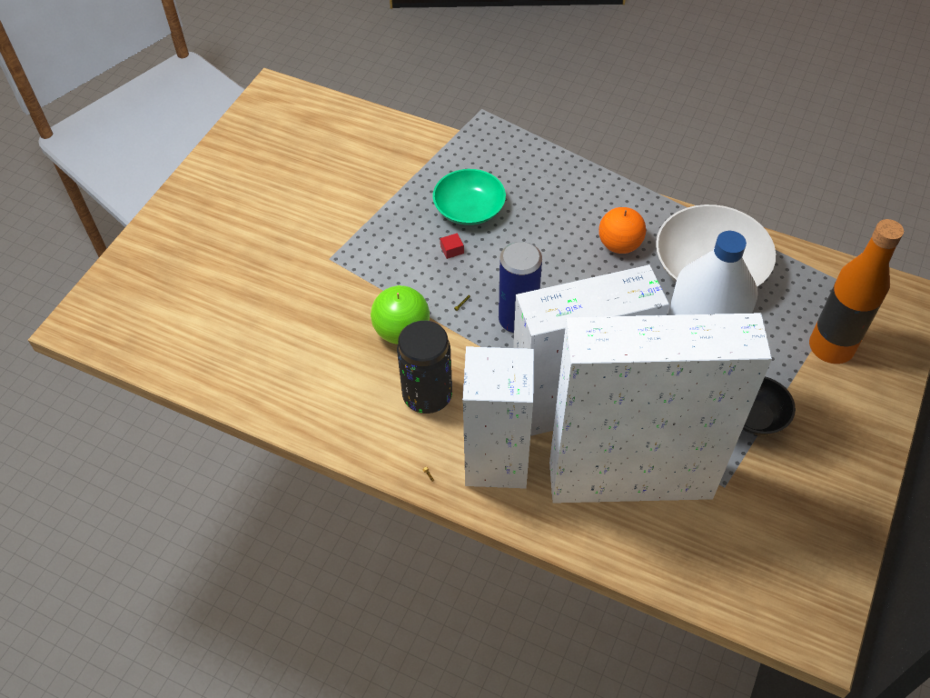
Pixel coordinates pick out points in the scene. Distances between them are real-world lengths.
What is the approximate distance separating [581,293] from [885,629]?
19.71 inches

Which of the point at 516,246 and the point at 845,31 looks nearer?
the point at 516,246

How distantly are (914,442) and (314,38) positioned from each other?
2.390 metres

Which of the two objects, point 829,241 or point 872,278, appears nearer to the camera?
point 872,278

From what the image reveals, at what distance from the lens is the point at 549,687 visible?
2026mm

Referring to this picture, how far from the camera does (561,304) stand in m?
1.109

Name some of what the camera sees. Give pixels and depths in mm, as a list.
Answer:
- block (451, 245): 1423 mm

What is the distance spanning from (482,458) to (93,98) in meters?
2.352

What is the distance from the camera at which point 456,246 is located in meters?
1.422

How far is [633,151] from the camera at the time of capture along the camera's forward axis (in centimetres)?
288.0

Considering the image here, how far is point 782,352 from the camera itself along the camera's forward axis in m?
1.336

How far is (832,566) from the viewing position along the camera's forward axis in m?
1.166

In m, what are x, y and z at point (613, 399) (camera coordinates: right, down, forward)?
(0.150, 0.051, 1.023)

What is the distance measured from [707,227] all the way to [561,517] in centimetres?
49.3

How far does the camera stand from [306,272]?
4.672 feet

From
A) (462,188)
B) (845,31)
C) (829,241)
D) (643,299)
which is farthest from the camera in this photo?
(845,31)

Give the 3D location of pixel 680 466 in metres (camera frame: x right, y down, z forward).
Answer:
(0.244, 0.133, 1.145)

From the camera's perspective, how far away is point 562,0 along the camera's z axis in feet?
10.644
